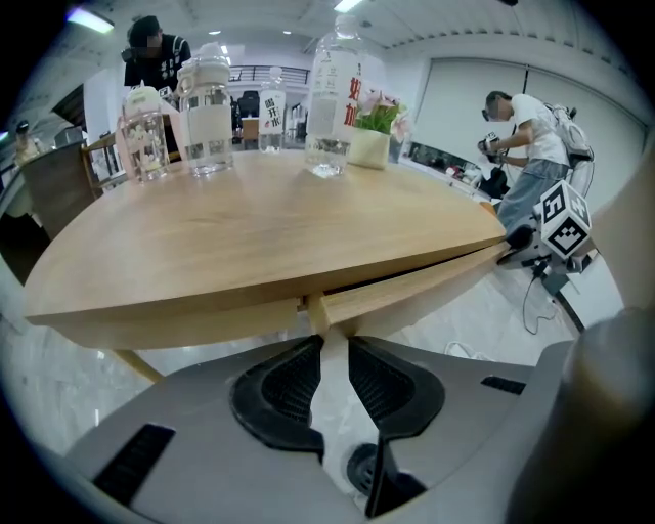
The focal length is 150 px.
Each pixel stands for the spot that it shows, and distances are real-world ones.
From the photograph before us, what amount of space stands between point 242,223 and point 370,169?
0.960ft

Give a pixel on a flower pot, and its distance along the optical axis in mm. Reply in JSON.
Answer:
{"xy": [372, 138], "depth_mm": 259}

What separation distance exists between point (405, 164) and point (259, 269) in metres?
3.388

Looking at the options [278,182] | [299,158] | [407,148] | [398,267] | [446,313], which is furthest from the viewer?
[407,148]

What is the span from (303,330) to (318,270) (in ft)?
1.586

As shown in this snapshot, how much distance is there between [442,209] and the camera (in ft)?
0.564

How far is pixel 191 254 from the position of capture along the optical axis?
0.212 feet

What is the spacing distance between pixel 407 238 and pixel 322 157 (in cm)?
15.3

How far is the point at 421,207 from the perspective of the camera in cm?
15.8

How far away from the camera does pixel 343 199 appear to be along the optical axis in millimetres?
136

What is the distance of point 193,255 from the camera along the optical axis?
0.211ft

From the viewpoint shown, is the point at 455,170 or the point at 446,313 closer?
the point at 446,313

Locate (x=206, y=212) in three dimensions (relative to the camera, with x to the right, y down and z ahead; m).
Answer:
(-0.094, -0.036, 0.096)

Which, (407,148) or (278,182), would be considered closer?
(278,182)

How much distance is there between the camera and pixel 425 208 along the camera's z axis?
0.520ft

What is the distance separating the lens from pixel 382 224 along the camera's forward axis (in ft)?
0.360

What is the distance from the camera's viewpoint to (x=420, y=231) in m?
0.112

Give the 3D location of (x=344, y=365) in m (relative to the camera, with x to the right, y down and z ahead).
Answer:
(0.039, 0.324, 0.417)
